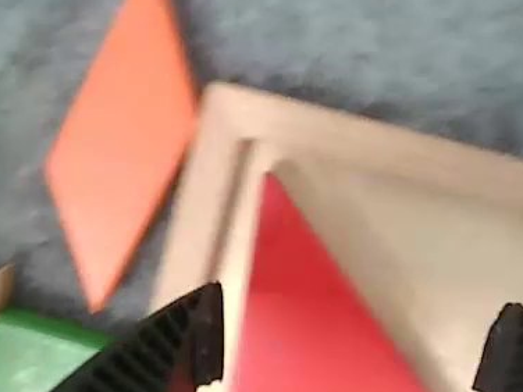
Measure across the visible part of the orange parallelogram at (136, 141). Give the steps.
True size ≈ 2.7 cm
Edges: (69, 110), (181, 163)
Size in the image = √((181 − 69)² + (163 − 110)²) = 124 px
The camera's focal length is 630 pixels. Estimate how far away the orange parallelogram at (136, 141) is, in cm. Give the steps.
Depth = focal length × true size ÷ size in the image = 630 × 2.7 ÷ 124 = 13.7 cm
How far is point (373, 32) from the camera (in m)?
0.135
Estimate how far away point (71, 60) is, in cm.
14.4
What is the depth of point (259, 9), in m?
0.137
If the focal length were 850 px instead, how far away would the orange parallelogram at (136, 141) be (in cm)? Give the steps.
Depth = focal length × true size ÷ size in the image = 850 × 2.7 ÷ 124 = 18.5 cm
